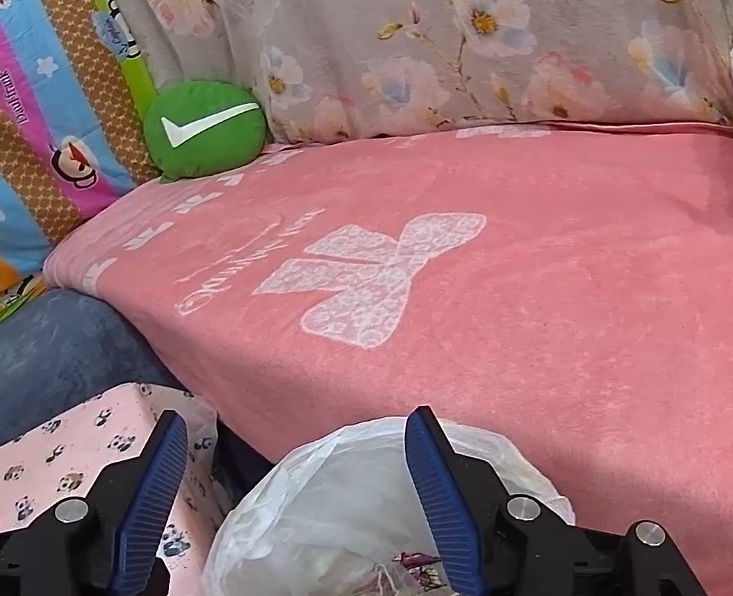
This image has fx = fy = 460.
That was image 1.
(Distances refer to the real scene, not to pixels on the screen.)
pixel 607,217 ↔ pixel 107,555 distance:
22.7 inches.
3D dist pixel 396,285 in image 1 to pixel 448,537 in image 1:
16.5 inches.
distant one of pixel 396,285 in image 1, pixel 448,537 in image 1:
Pixel 396,285 in image 1.
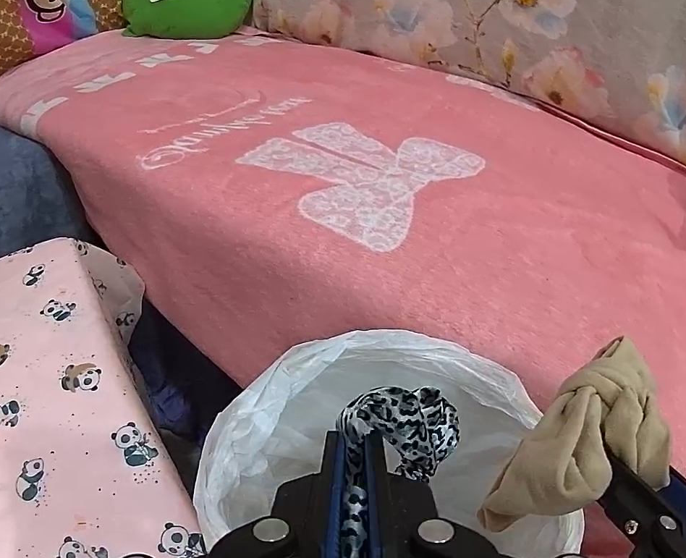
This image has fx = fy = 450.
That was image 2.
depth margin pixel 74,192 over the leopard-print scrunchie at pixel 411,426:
22.1 inches.
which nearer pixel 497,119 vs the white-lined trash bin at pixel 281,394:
The white-lined trash bin at pixel 281,394.
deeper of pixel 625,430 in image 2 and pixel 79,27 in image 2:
Pixel 79,27 in image 2.
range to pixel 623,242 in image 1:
18.0 inches.
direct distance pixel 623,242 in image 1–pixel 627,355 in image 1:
7.0 inches.
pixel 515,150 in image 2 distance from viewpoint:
23.5 inches.
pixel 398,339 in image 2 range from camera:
12.8 inches.
